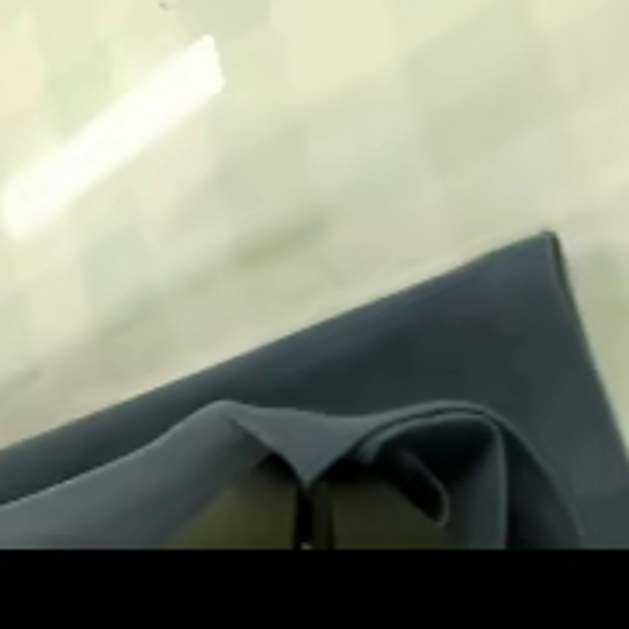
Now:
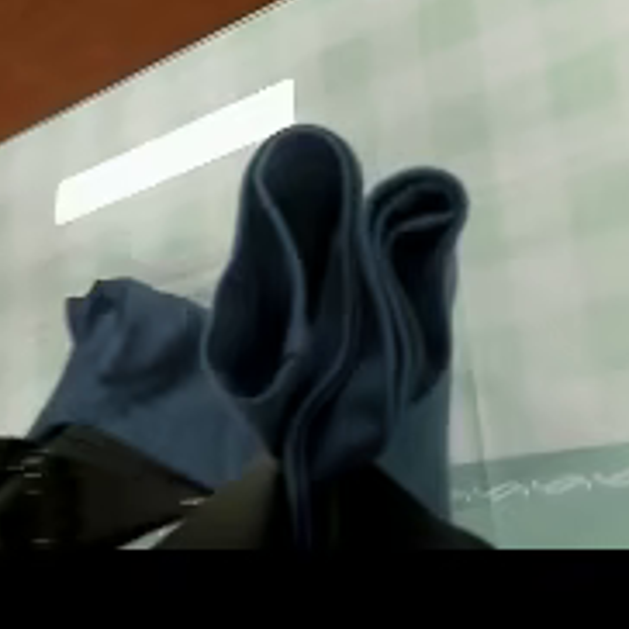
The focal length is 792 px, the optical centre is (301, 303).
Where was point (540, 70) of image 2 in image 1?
[203, 213]
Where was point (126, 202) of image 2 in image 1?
out of view
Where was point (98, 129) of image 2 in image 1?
out of view
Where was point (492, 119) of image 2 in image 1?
[154, 299]
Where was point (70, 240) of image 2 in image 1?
out of view
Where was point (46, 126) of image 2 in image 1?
out of view
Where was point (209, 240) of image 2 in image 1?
out of view
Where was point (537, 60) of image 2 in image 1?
[196, 194]
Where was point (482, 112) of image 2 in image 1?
[139, 287]
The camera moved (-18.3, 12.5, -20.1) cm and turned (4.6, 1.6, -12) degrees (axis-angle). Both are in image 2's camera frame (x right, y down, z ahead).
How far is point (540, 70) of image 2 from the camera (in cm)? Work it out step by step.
Same point in image 1: (203, 213)
Lens distortion: small
Without the rotation = (203, 213) rotated by (-4.6, -1.6, 12) degrees = (196, 256)
Disparity in x = 196 - 540 = -344 px
Pixels from centre = 196 - 301 = -105 px
Depth = (focal length × move right - pixels from centre × move ahead) / disparity = (792 × (-18.3) - (-105) × (-20.1)) / (-344) = (-14493.6 - 2110.5) / (-344) = -16604.1 / (-344) = 48.3 cm
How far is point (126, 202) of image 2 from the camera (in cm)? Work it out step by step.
Same point in image 1: out of view, so can't triangulate
Depth ≈ 66.8 cm
